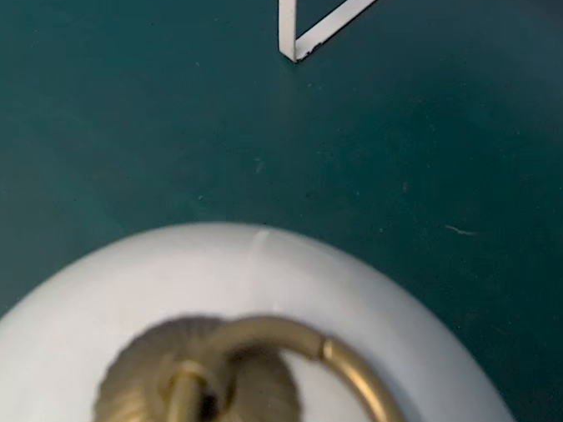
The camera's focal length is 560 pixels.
Prompt: Distance of the spot at pixel (163,32) from the lens? Reply in plain English.
Response: 349 mm from the camera.

Prompt: the depth at the spot at pixel (528,105)? Reply in plain English.
Response: The camera is 323 mm from the spot at pixel (528,105).

Prompt: Estimate depth: the spot at pixel (47,402). Reply in plain English.
Response: The camera is 66 mm from the spot at pixel (47,402).

Prompt: Estimate the true distance between the spot at pixel (272,87) and the spot at pixel (163,32). Reply in plain English.
Response: Straight line: 85 mm.

Prompt: The spot at pixel (218,13) or the spot at pixel (467,208): which one is nearer the camera? Reply in plain English.
Response: The closer one is the spot at pixel (467,208).

Prompt: What's the depth of the spot at pixel (377,228) in this frame? Reply in plain English.
Response: That's 286 mm.

Prompt: Please tell me the depth of the spot at pixel (272,87) as seen from the camera. Reply in plain English.
Response: The camera is 328 mm from the spot at pixel (272,87).

